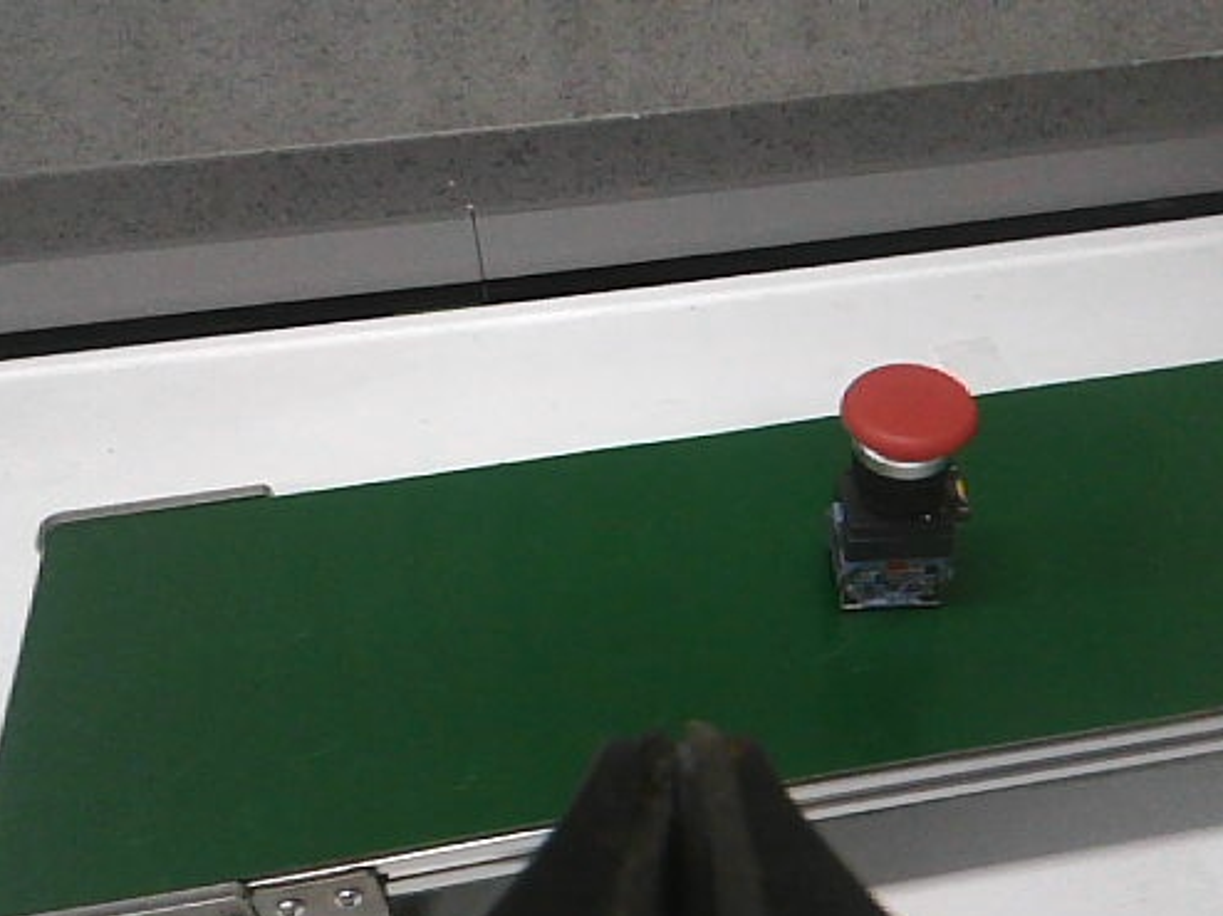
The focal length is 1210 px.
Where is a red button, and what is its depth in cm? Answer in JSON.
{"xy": [909, 409], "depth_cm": 33.8}
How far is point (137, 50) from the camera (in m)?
0.586
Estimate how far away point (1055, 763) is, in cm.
35.4
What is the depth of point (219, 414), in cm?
55.8
